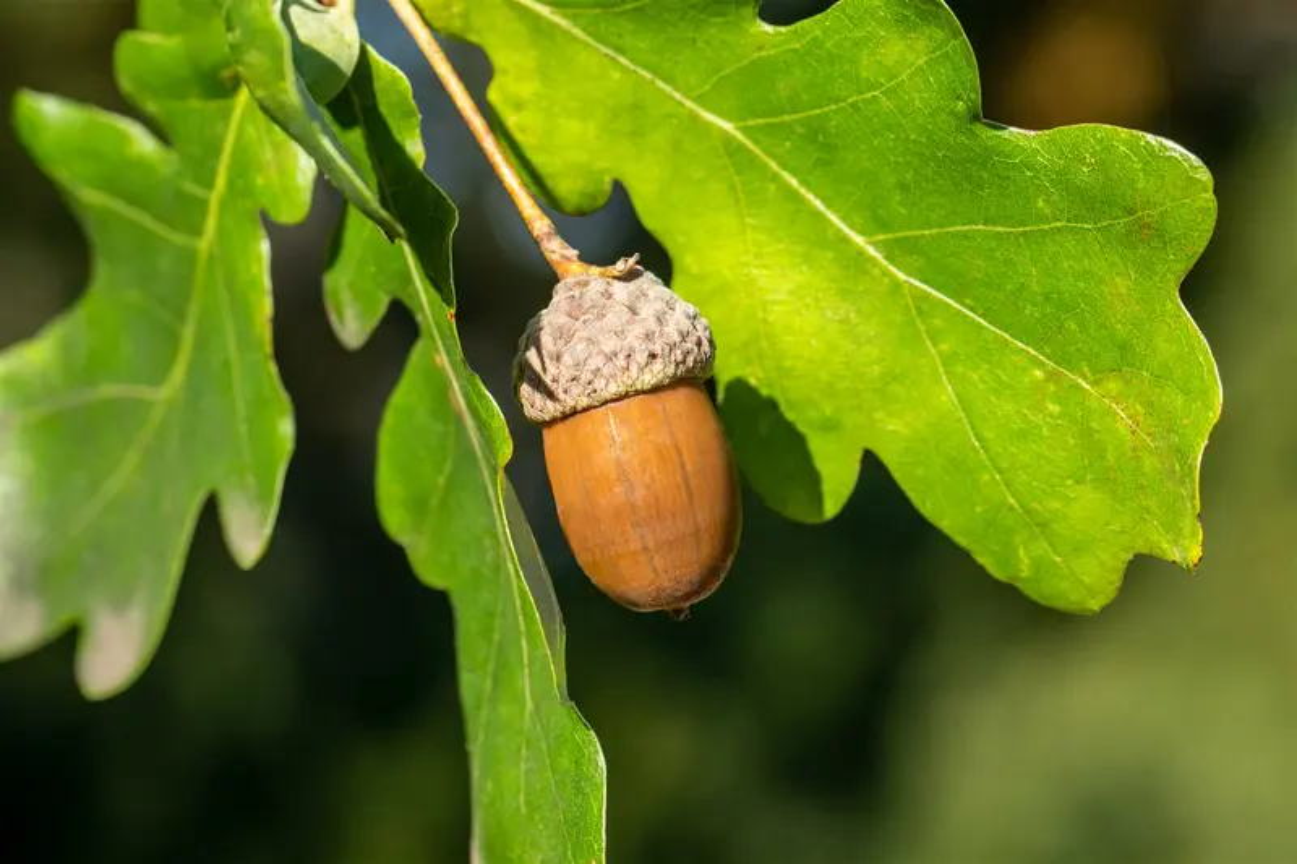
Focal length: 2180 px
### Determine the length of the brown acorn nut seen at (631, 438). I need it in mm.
30 millimeters

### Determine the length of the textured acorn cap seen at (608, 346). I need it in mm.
17 millimeters

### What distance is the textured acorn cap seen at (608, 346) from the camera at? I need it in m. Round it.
0.19 meters

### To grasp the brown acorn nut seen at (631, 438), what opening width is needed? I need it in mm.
15 millimeters

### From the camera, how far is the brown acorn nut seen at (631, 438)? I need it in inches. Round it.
7 inches

